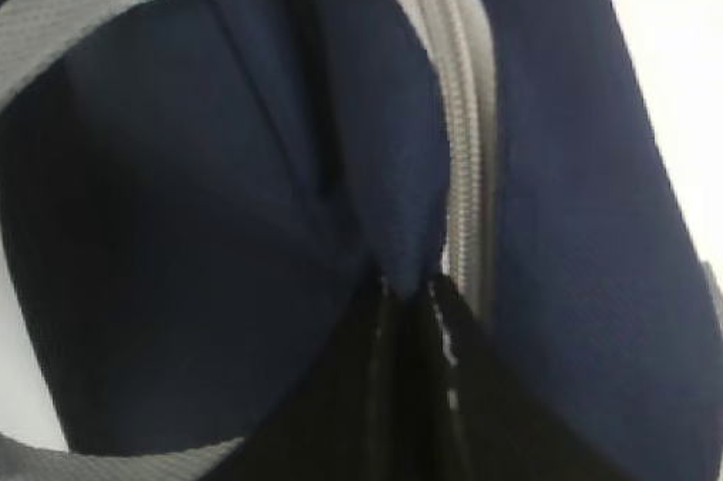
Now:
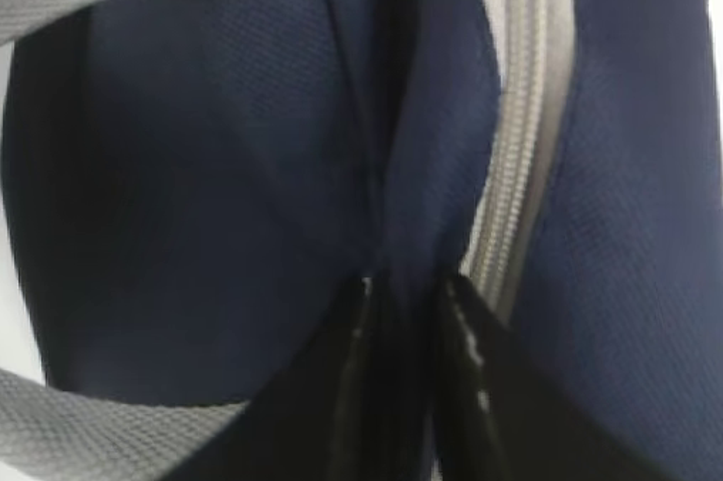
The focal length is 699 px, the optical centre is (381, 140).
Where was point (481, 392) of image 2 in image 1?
on the gripper
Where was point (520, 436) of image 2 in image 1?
on the gripper
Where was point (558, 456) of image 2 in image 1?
on the gripper
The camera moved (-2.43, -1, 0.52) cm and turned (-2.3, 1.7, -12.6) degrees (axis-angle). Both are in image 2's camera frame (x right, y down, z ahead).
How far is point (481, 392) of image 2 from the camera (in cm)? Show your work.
Match in image 1: it moves with the camera, so can't triangulate
Estimated depth ≈ 8.1 cm
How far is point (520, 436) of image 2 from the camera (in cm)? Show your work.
Match in image 1: it moves with the camera, so can't triangulate
Estimated depth ≈ 7.2 cm
